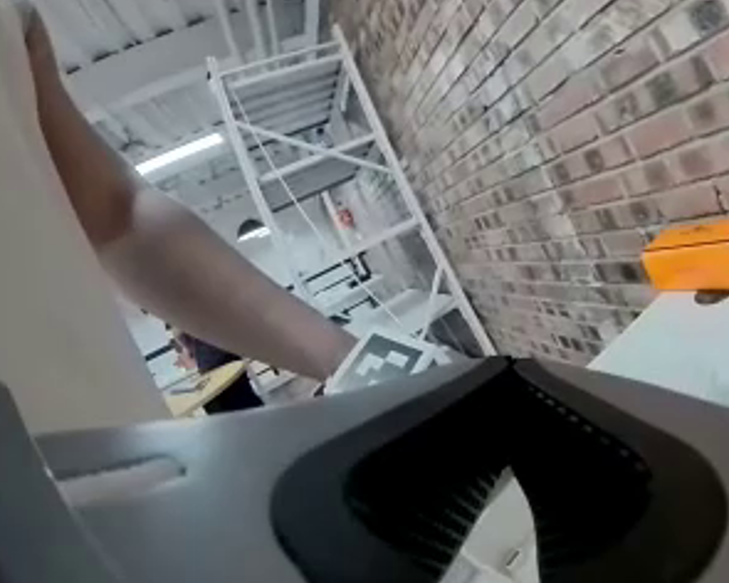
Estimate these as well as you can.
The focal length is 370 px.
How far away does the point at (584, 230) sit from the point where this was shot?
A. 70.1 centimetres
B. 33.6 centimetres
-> A.
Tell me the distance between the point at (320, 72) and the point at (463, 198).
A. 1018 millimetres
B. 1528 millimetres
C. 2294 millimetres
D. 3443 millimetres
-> A.
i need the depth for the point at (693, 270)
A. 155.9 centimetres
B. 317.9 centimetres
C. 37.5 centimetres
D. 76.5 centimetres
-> C.
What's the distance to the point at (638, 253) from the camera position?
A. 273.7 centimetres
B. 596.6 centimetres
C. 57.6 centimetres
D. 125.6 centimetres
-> C.
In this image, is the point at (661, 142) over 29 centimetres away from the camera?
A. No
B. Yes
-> B.
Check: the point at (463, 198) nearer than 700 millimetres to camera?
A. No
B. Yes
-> A.
